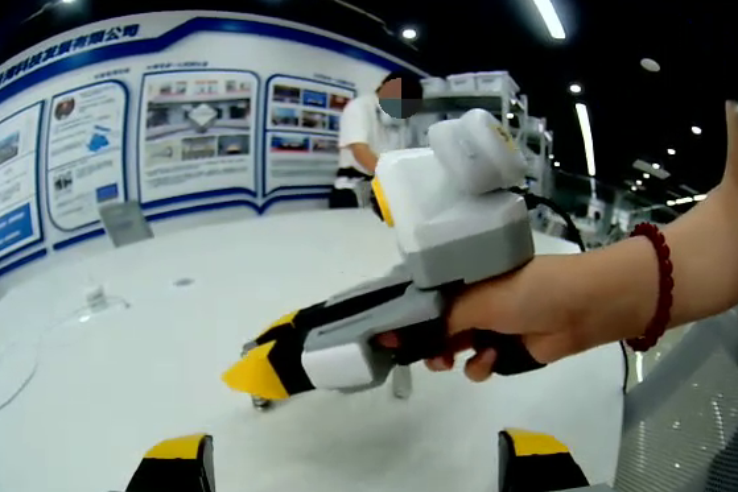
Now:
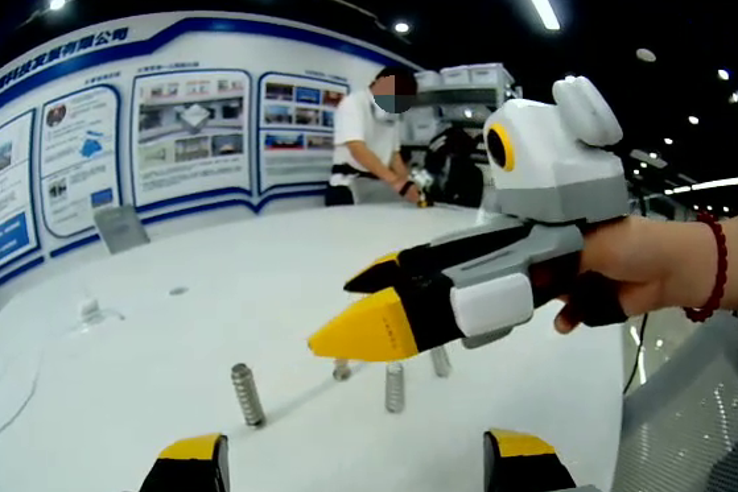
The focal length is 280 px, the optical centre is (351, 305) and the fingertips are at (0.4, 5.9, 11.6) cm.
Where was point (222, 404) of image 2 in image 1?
[220, 391]
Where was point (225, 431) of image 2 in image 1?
[212, 427]
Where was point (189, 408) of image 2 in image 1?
[187, 396]
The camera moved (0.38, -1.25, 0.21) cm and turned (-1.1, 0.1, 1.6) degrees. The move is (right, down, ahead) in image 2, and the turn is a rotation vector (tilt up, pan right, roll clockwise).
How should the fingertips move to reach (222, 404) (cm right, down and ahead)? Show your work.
Same point in image 1: (220, 391)
Lens distortion: too large to triangulate
Estimated depth ≈ 21.6 cm
Right of the camera ≈ -11.3 cm
Down from the camera ≈ 8.7 cm
Offset = (right, down, depth) − fingertips = (-11.3, 8.7, 21.6) − (0.4, 5.9, 11.6) = (-11.7, 2.8, 10.0) cm
If I closed now, would that point be between the fingertips? no
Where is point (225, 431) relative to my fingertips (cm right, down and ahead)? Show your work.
Same point in image 1: (212, 427)
Lens distortion: too large to triangulate
Estimated depth ≈ 18.9 cm
Right of the camera ≈ -10.0 cm
Down from the camera ≈ 10.0 cm
Offset = (right, down, depth) − fingertips = (-10.0, 10.0, 18.9) − (0.4, 5.9, 11.6) = (-10.4, 4.1, 7.3) cm
If I closed now, would that point be between the fingertips? no
